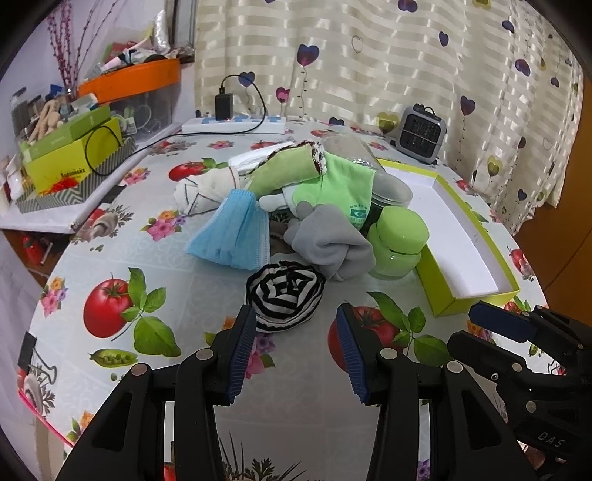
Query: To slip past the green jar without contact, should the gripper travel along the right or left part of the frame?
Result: Left.
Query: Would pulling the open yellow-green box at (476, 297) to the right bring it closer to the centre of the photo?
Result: No.
